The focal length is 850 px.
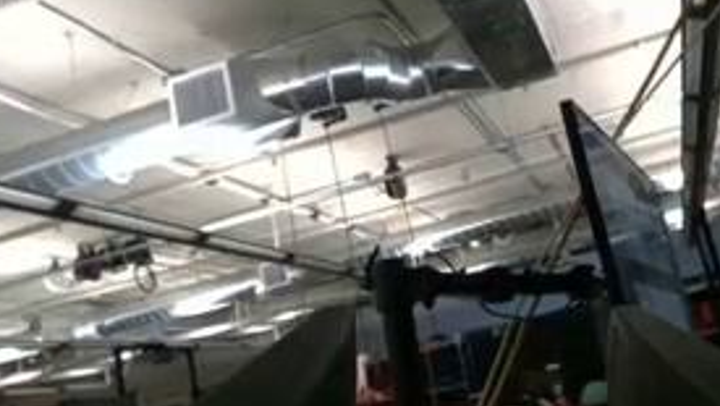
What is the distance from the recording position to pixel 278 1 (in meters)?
3.636

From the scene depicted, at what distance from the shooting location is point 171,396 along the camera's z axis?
17.219 feet

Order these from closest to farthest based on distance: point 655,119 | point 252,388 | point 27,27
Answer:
point 252,388 < point 27,27 < point 655,119

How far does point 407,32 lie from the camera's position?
4038mm

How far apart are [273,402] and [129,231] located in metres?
5.193

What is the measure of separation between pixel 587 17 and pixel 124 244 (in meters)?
3.194

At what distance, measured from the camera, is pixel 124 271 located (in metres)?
5.550

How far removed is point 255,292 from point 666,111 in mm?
2756

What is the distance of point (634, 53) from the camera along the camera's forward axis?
435.6 cm

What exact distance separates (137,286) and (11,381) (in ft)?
3.046

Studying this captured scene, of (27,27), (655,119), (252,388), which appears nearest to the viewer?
(252,388)

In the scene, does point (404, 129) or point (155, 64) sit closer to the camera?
point (155, 64)

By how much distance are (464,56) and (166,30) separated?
130.8 cm

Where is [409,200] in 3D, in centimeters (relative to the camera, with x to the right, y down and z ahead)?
(33.1, -1.8, 560.3)

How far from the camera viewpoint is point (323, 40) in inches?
151.72

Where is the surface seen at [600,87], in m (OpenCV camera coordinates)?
(1.343, -0.643, 4.659)

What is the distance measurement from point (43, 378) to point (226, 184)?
1.632 metres

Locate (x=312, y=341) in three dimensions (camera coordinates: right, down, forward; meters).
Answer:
(-0.005, 0.015, 0.092)

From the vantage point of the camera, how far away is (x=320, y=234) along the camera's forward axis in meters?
5.622

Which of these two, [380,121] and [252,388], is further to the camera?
[380,121]

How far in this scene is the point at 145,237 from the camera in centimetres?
522.1

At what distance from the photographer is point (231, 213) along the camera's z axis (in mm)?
5564

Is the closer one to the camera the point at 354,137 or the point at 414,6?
the point at 414,6
